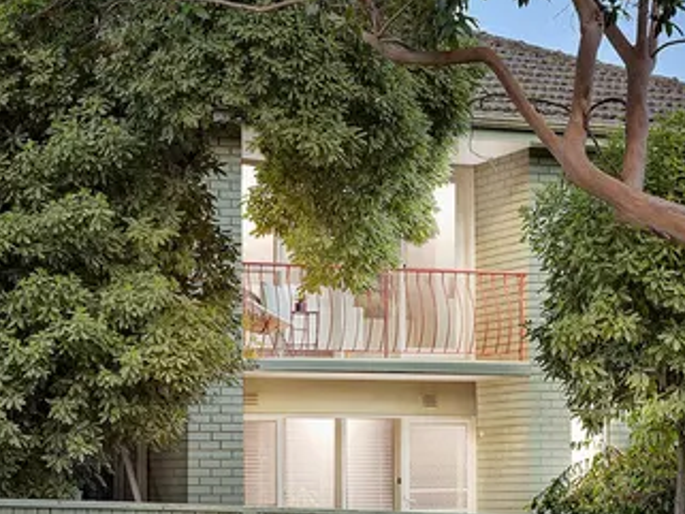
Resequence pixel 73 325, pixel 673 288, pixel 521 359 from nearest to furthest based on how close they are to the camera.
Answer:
pixel 73 325
pixel 673 288
pixel 521 359

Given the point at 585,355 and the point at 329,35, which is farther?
the point at 585,355

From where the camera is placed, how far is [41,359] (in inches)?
548

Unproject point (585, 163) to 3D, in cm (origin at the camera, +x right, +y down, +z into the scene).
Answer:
(156, -60, 1285)

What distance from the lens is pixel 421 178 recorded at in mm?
15349

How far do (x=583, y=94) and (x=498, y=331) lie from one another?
1064 cm

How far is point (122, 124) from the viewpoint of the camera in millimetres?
14191

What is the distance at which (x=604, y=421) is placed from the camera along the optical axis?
58.9 ft

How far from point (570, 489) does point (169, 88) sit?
8.59 m

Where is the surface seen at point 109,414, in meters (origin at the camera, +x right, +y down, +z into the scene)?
(-1.70, 1.15, 14.26)

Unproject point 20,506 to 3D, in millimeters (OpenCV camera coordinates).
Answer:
(-2066, 1606, 12481)

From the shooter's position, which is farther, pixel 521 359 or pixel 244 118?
pixel 521 359

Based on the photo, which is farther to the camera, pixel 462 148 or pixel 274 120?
pixel 462 148

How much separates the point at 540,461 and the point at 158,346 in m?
9.80

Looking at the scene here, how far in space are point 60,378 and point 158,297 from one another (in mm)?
950

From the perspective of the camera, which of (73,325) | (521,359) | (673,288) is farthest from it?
(521,359)

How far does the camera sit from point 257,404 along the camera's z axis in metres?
23.5

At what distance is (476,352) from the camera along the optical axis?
23.6 metres

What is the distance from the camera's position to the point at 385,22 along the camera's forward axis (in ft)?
43.6

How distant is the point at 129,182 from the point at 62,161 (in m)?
0.68

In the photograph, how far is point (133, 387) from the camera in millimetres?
14346

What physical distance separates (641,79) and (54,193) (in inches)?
166

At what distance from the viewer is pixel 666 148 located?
17361mm
